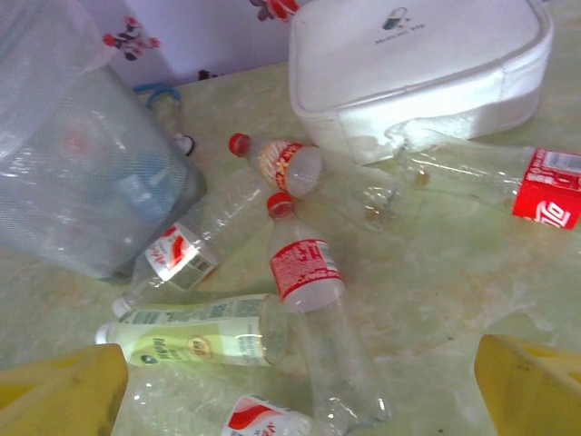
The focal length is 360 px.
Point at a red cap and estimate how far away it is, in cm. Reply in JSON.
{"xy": [279, 204], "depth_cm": 39.3}
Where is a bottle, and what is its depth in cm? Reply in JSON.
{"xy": [349, 401], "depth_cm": 27.9}
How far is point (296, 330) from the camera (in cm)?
31.6
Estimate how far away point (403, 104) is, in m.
0.348
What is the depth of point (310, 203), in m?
0.428
